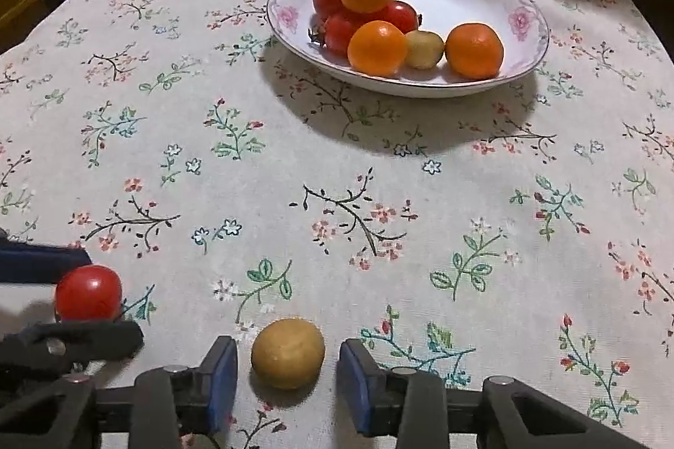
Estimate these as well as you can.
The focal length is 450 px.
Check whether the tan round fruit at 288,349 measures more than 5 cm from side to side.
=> No.
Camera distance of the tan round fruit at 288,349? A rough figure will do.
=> 13 cm.
